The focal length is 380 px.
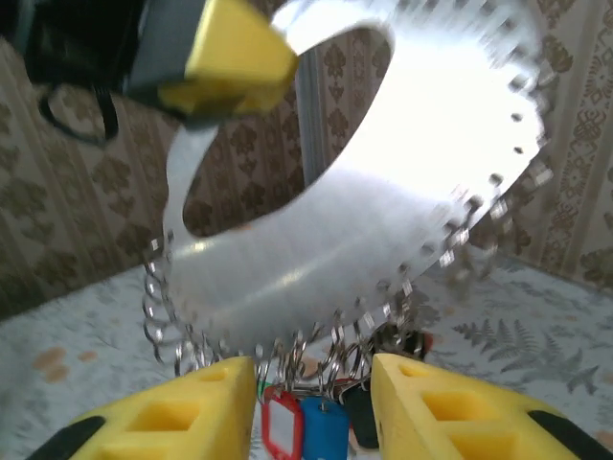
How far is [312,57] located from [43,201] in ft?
2.03

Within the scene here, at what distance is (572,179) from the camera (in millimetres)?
531

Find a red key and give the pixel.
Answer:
(283, 421)

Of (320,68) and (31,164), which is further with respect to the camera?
(320,68)

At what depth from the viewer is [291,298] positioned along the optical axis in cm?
14.4

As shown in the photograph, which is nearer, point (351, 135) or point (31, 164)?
point (31, 164)

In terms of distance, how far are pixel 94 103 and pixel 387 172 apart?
0.68 m

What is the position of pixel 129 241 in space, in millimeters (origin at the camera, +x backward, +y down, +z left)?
(-751, 25, 362)

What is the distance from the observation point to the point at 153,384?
0.47m

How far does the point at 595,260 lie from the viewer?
0.55 metres

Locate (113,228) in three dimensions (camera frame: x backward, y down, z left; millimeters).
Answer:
(-723, -2, 381)

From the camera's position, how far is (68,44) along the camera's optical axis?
153mm

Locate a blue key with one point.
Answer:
[322,428]

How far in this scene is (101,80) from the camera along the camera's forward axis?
16.7 cm

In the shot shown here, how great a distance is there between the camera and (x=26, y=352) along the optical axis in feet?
1.80

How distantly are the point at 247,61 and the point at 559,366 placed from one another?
0.48 meters

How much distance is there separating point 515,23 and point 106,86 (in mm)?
163

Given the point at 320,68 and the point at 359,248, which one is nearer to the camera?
the point at 359,248

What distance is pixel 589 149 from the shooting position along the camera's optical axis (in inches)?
19.77
